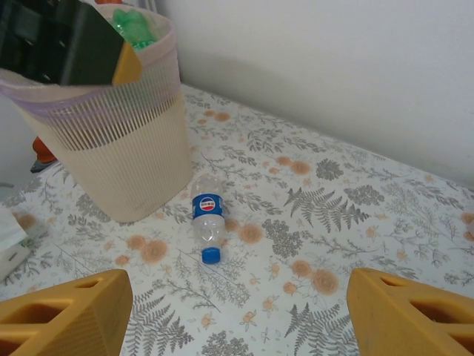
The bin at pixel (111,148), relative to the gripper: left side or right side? left
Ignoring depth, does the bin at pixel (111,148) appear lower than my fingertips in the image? no
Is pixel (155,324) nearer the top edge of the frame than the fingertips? no
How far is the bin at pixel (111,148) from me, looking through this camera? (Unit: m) 0.422
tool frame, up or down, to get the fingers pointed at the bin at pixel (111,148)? down
